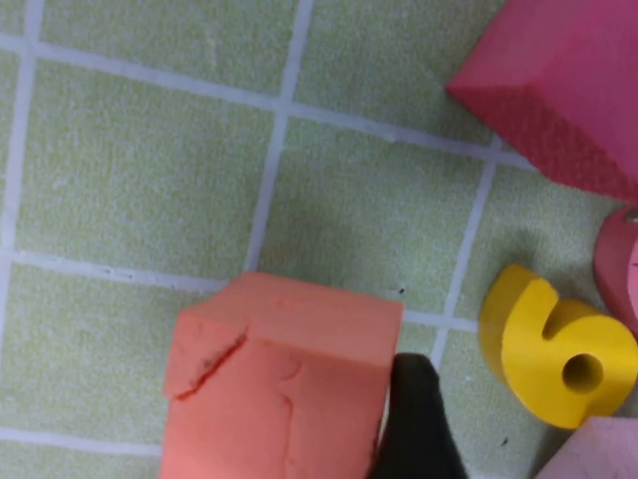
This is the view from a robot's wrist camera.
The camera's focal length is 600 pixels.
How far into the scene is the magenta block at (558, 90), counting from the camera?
~10.5 cm

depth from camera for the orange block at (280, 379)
~9.6 cm

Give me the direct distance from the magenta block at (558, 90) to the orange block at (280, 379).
~6.8 cm

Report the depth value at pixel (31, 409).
~13.5 cm

